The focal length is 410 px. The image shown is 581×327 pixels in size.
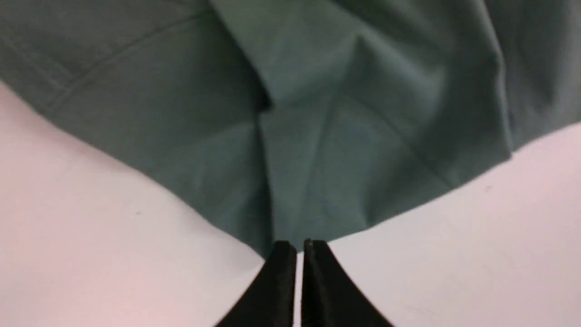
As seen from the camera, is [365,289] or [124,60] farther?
[365,289]

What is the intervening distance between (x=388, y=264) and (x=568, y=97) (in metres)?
0.128

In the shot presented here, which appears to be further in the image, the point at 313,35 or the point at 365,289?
the point at 365,289

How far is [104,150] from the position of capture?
0.595ft

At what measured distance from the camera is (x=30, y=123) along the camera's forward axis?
17.2 cm

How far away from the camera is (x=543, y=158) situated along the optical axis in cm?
22.9

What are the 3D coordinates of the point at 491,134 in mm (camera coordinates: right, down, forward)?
(101, -18, 210)

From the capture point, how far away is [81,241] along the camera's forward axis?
193 mm

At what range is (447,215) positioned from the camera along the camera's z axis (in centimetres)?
22.9

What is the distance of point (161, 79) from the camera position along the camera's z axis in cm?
17.6

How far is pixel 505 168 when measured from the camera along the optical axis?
0.740 feet

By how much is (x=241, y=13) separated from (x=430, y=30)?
0.086m

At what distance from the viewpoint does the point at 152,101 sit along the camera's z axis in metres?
0.179

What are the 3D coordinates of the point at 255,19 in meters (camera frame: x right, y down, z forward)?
(-0.015, -0.063, 0.173)

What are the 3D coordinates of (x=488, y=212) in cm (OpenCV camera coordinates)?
(11.2, 2.5, 23.4)

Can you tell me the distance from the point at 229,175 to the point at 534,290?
0.692ft

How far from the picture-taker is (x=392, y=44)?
0.617 ft

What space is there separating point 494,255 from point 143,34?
225mm

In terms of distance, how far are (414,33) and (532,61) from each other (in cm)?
6.4

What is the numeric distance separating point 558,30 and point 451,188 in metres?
0.090
